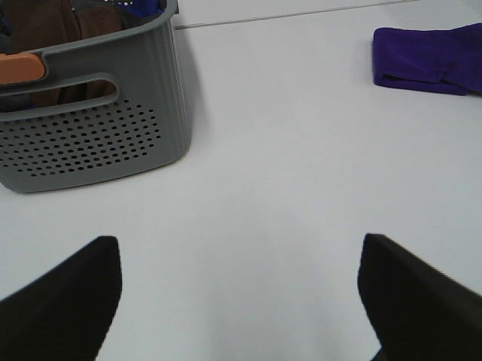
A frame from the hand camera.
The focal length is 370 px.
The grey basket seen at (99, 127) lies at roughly fifteen inches from the camera.
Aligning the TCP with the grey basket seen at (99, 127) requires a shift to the left.
